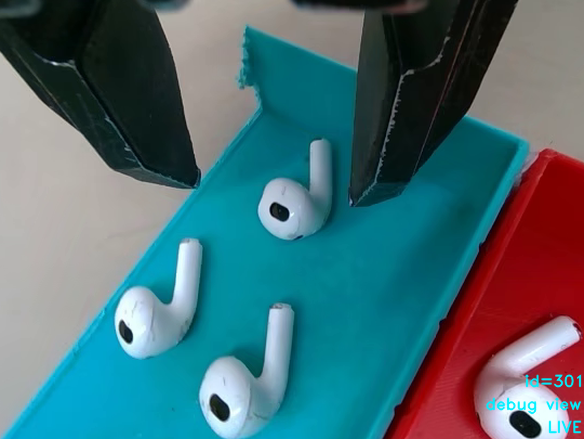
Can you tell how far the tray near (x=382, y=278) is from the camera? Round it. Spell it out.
Four inches
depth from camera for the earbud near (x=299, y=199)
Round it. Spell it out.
Four inches
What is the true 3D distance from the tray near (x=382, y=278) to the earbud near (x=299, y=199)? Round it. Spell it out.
One inch
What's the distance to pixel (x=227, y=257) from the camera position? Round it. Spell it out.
Five inches
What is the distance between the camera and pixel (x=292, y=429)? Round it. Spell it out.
Four inches
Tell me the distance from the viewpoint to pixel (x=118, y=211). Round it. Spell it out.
Five inches
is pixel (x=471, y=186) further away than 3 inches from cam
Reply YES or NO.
YES
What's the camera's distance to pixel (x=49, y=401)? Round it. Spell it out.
Five inches
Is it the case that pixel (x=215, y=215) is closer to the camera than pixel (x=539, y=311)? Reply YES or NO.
NO
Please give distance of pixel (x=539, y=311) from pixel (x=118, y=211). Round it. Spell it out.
Five inches
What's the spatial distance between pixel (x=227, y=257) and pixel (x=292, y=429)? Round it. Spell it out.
Two inches
